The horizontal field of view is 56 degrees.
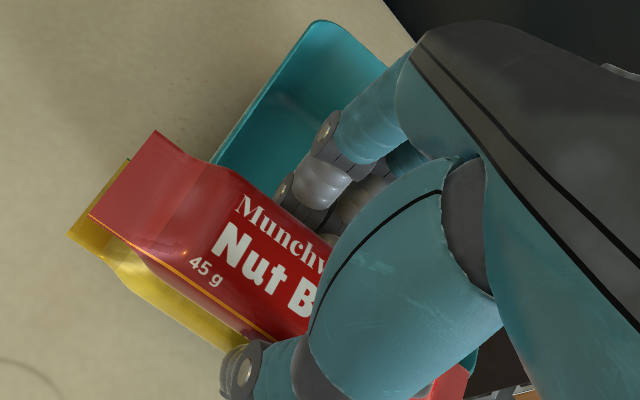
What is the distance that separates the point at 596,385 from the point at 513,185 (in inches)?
1.01

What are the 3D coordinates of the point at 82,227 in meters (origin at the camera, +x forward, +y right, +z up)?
(0.164, -0.064, -0.007)

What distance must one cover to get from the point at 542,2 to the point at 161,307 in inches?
16.67

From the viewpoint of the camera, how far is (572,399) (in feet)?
0.223

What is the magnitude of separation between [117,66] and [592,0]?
1.149ft

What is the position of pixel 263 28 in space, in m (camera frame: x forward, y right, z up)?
(0.420, -0.039, 0.119)

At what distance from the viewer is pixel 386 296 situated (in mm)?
94

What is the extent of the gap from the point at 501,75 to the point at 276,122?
11.62 inches

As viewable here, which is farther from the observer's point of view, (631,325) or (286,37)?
(286,37)

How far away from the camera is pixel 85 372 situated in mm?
258

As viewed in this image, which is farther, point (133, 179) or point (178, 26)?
point (178, 26)

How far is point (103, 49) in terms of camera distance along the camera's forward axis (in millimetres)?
335

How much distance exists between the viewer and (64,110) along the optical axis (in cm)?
30.6

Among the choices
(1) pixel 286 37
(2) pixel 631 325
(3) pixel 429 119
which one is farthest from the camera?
(1) pixel 286 37

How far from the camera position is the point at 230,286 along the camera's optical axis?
5.86 inches

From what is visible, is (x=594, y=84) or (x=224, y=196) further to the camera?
(x=224, y=196)

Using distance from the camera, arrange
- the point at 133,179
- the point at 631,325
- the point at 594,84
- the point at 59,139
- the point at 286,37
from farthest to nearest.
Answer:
1. the point at 286,37
2. the point at 59,139
3. the point at 133,179
4. the point at 594,84
5. the point at 631,325

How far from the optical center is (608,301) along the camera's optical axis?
61mm

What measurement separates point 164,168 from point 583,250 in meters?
0.118

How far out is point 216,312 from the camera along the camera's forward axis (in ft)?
0.507

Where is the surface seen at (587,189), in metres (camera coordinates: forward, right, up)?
(0.068, 0.030, 0.001)

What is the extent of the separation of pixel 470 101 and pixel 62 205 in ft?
0.773

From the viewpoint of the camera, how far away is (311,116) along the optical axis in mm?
400
